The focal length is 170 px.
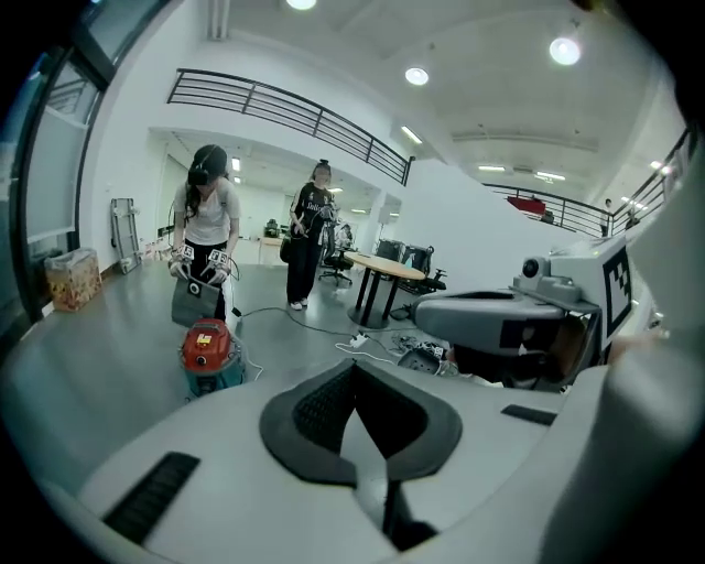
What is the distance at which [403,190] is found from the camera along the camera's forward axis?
15.497 ft

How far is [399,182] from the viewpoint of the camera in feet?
14.995

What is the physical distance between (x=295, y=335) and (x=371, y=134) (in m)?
4.797

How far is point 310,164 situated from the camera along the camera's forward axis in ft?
10.815

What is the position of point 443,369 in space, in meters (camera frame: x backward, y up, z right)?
(-1.336, -0.853, 0.841)

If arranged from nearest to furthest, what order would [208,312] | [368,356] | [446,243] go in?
[208,312] < [368,356] < [446,243]

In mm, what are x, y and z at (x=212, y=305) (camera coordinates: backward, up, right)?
(-771, -154, -798)

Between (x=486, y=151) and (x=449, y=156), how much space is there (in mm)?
1528

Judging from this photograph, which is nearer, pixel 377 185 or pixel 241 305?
pixel 241 305

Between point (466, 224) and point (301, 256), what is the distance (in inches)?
147.37

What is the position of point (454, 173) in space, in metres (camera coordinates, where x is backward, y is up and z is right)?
(-3.457, 2.687, 2.577)

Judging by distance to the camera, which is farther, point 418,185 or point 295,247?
point 418,185

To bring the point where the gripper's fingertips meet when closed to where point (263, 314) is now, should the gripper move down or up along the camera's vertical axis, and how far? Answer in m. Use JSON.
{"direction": "down", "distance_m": 0.335}

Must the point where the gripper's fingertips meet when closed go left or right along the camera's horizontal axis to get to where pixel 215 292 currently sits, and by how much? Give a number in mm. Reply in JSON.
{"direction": "left", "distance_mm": 768}

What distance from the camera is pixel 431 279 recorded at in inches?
135.15

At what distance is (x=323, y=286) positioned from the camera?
290.7 cm

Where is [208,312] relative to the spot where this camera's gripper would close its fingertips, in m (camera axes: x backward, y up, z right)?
(-0.658, -0.140, -0.834)

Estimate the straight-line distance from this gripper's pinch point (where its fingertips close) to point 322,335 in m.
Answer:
1.592

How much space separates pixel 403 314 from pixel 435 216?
3001mm

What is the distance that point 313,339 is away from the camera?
148.9 cm

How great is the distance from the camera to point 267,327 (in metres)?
1.468

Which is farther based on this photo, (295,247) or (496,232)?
(496,232)

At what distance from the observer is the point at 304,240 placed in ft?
5.632

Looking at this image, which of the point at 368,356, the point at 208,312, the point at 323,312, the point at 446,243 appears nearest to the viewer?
the point at 208,312

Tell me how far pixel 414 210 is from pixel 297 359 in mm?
4665

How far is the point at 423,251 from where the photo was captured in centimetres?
357.5

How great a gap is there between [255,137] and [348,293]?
133.26 inches
